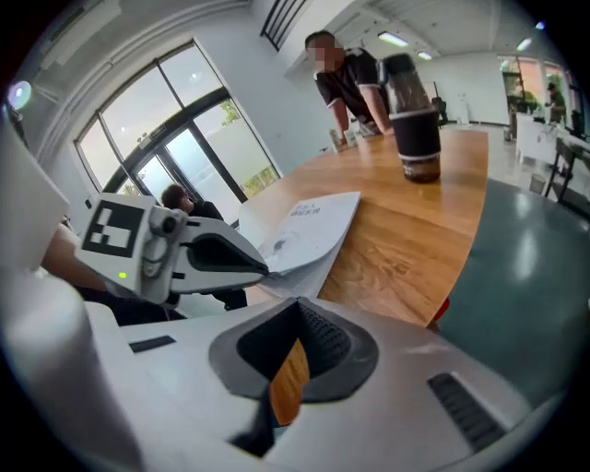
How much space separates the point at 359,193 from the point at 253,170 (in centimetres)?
304.3

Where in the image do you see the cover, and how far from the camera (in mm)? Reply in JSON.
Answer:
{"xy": [308, 230], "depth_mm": 279}

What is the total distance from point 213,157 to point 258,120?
3.784 ft

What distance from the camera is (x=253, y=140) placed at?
102.69 inches

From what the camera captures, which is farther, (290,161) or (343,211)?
(290,161)

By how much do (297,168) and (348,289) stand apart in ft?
3.184

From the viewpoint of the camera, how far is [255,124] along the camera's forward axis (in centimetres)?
226.6

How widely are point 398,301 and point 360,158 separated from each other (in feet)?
1.838

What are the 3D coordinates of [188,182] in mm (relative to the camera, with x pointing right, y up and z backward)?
(-2203, 970, -2325)

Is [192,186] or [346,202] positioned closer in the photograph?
[346,202]

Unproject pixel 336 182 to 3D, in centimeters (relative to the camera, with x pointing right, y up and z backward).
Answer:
(12.6, 15.9, -43.1)

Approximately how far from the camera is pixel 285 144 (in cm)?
262.5

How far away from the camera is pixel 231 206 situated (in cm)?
290.1

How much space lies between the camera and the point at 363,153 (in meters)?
0.541

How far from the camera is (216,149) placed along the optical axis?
7.750ft

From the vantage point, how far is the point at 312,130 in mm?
2706

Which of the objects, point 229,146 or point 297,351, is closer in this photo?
point 297,351

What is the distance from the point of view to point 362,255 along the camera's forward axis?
0.188 metres
